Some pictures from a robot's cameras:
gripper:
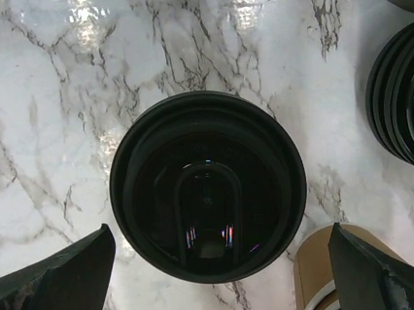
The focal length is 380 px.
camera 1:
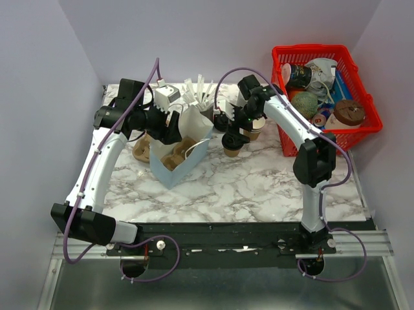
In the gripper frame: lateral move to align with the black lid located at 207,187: left 0.6 cm
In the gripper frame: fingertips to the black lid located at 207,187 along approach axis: 2.3 cm
